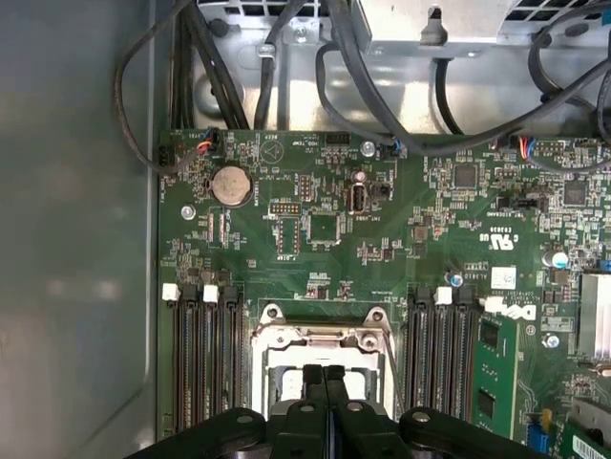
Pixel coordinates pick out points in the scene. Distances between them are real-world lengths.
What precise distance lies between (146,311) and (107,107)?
10.2 cm

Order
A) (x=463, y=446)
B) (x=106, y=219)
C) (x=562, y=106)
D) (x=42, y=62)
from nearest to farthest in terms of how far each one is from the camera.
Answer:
1. (x=463, y=446)
2. (x=42, y=62)
3. (x=106, y=219)
4. (x=562, y=106)

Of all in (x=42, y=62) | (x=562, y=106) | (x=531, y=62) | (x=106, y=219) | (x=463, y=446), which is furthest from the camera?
(x=562, y=106)

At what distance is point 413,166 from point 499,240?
60 mm

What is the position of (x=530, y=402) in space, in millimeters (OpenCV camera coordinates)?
(122, 90, 202)

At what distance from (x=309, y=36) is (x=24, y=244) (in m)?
0.174

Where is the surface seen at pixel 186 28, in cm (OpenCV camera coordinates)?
(-6.5, -11.4, 20.9)

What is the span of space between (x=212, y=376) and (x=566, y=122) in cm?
23.9

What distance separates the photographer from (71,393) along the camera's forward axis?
13.6 cm

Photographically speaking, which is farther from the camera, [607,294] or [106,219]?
[607,294]

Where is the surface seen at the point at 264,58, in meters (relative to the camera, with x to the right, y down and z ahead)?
(-0.022, -0.098, 0.212)

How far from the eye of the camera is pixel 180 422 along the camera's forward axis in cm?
20.4

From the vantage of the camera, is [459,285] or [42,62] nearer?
[42,62]

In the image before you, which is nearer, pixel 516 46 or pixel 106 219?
pixel 106 219

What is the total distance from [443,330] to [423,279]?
1.11 inches

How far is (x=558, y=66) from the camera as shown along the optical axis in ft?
0.694

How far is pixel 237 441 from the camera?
9.9 cm

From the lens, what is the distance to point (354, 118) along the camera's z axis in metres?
0.212

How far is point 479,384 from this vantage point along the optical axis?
0.619 feet

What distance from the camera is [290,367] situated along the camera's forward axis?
0.648ft

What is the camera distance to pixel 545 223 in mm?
199

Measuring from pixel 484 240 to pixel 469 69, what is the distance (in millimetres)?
96

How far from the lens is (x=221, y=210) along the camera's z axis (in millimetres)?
202
